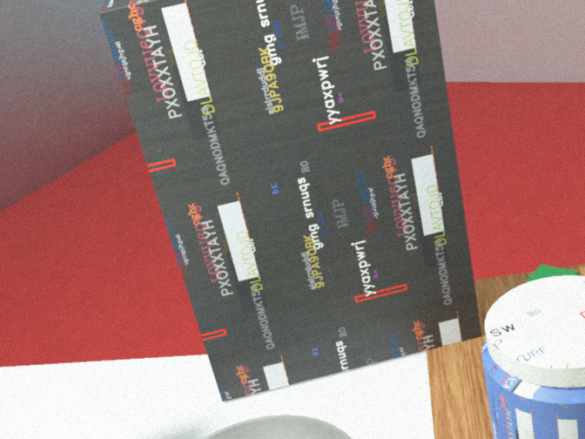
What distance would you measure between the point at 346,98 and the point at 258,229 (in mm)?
113

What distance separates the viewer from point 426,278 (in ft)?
2.136

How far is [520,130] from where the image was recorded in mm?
2628

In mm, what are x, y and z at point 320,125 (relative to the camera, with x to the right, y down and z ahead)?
(19, -64, 591)

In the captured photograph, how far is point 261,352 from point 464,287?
0.535 ft

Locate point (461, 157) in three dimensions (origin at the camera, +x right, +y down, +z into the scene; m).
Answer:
(0.502, -0.185, 2.543)

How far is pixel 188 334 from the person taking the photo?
1.994m

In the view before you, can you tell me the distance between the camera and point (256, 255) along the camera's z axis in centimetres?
62.8

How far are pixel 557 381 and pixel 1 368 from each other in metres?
0.563

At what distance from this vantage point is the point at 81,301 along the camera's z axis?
2.251 metres

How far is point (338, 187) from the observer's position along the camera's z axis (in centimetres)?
61.2

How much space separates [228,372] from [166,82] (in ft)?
0.761

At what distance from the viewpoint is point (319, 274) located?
64.0 centimetres

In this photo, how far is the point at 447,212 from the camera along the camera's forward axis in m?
0.629

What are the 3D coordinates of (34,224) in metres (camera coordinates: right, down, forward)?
(-0.820, 0.015, 2.787)

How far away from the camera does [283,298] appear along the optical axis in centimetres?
64.5
